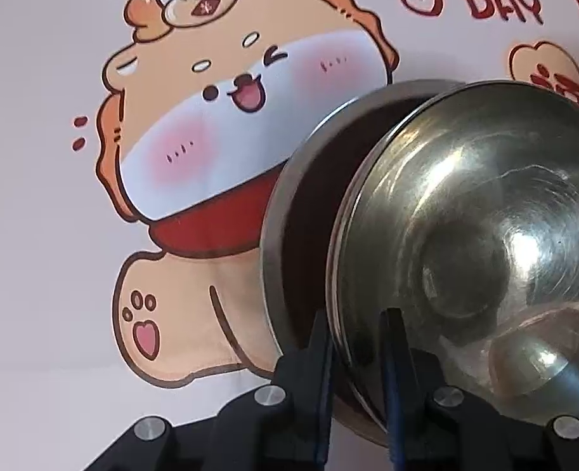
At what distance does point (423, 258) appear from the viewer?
0.418ft

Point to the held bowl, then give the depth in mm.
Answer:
(487, 251), 127 mm

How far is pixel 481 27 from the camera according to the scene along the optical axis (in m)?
0.21

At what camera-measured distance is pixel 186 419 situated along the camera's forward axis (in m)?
0.18

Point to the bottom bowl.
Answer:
[304,199]

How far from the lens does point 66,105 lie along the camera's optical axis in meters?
0.20

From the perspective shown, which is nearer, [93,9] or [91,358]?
[91,358]

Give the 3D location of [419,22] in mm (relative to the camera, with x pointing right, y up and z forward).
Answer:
(76, 132, 206)

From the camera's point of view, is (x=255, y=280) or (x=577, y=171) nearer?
(x=577, y=171)

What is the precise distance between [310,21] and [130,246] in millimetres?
162

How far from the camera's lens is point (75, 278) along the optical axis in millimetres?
190

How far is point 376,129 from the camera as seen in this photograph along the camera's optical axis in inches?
5.60

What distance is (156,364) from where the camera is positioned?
0.18 m

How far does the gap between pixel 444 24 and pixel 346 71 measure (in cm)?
7.7

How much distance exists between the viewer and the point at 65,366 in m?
0.18

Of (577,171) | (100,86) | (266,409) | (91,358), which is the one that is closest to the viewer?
(266,409)

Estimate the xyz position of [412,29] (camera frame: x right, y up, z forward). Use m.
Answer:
(0.071, 0.126, 0.206)

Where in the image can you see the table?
(5, 148)

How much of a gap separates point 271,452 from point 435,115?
101mm

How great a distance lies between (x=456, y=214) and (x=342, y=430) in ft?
0.40
